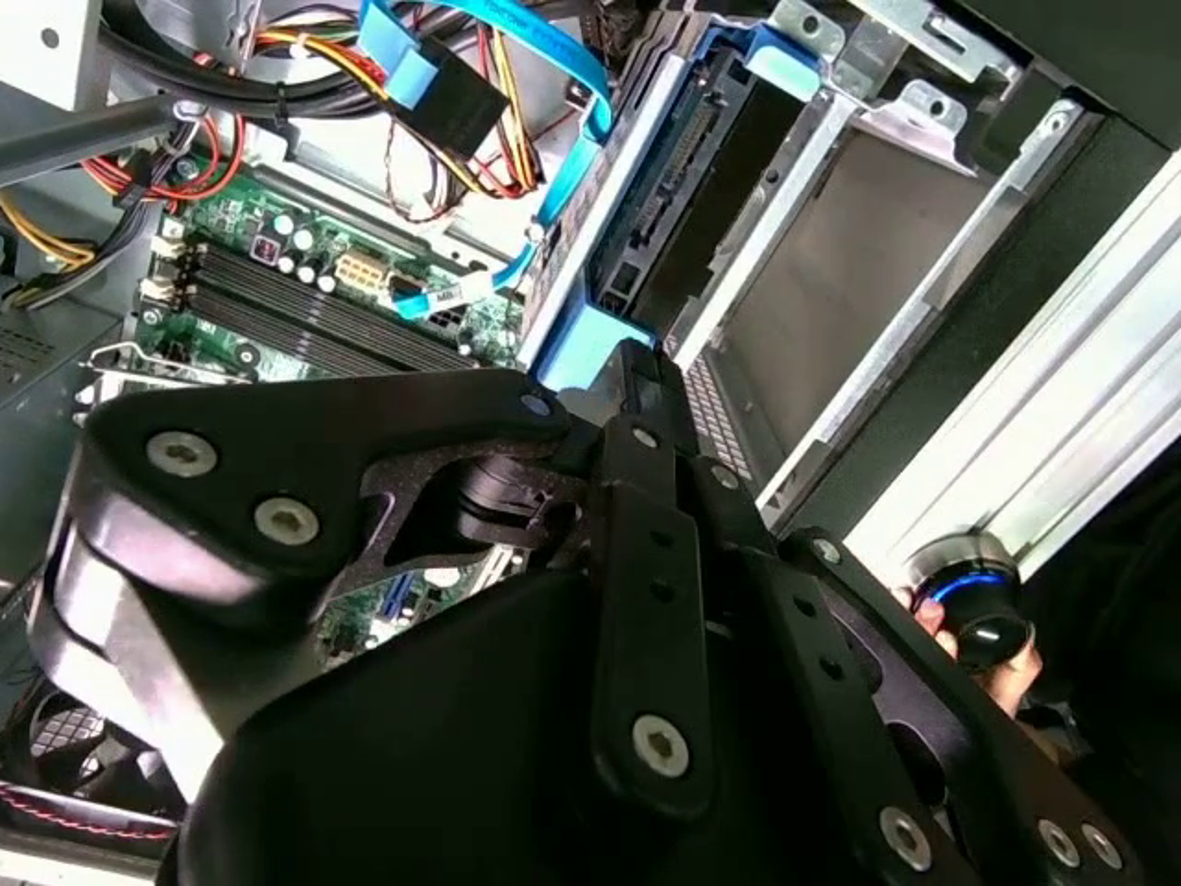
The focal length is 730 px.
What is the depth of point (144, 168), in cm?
26.5
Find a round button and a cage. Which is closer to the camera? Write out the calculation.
Round button: pixel (973, 595), depth ≈ 41.2 cm
Cage: pixel (831, 239), depth ≈ 28.4 cm
Comparison: 28.4 < 41.2
Closer to the camera: cage
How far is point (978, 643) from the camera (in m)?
0.41
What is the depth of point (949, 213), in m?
0.21
